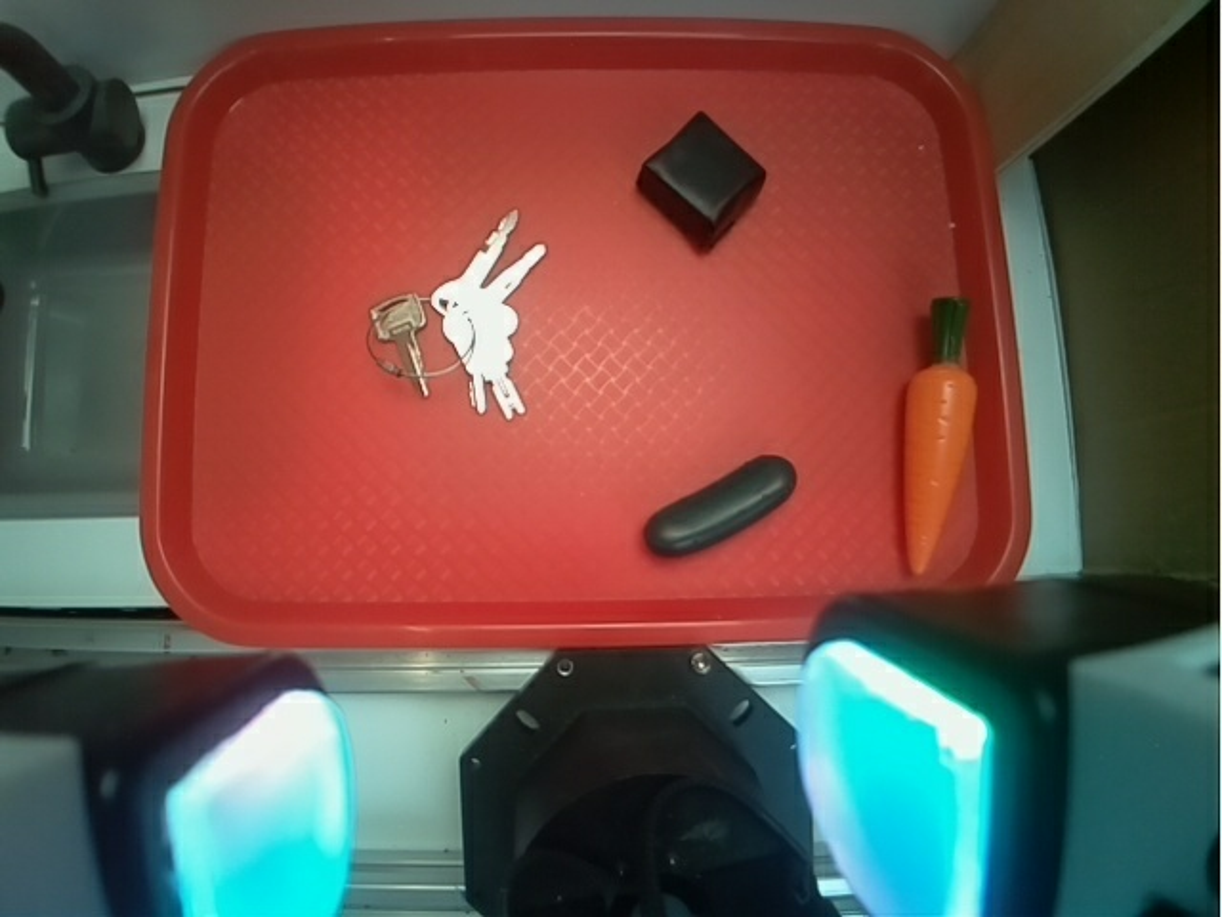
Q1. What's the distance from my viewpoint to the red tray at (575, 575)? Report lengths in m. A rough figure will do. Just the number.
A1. 0.30

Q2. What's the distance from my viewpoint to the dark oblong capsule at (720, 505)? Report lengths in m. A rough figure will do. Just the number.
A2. 0.29

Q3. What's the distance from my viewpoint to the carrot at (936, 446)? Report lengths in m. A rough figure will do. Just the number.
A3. 0.29

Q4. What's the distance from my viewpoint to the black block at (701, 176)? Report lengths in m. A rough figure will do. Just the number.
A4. 0.29

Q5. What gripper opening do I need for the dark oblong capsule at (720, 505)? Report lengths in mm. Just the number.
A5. 25

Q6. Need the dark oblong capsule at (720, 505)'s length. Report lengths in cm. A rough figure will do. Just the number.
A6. 8

